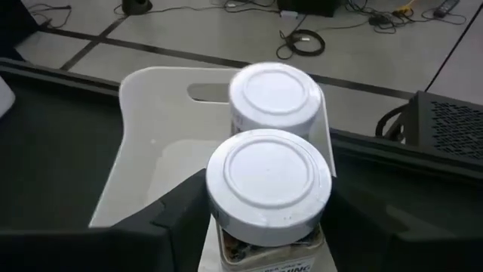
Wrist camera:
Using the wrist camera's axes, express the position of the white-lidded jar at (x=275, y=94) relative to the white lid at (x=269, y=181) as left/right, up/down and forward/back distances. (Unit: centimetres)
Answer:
0.7 right; 3.8 up; 3.3 forward
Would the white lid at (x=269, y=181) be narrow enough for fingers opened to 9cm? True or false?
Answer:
True.
